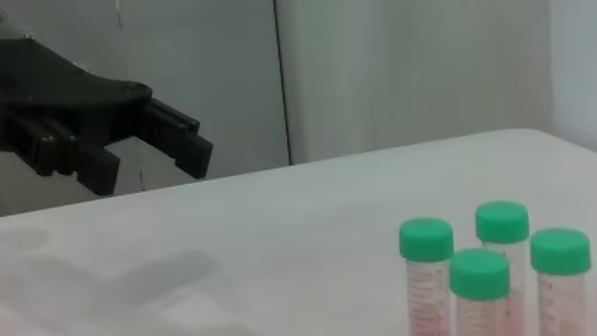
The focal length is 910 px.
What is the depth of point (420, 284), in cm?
37.2
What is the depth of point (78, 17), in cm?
204.9
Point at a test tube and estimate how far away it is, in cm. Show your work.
Position in the image: (558, 249)
Opposite edges: (539, 321), (585, 321)
Size in the image = 585 − 539 = 46 px
Physical size ≈ 1.7 cm
Distance = focal length × physical size / size in the image = 910 × 1.7 / 46 = 33.6 cm
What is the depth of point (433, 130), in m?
1.299
